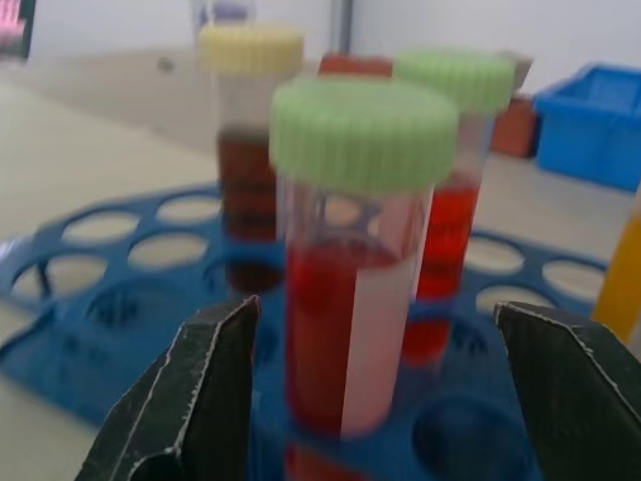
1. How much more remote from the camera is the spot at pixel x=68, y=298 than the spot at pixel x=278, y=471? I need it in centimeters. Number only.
2.5
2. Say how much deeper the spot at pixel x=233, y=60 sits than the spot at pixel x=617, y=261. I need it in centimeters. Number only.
2.9
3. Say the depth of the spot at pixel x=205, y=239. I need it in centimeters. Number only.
20.1
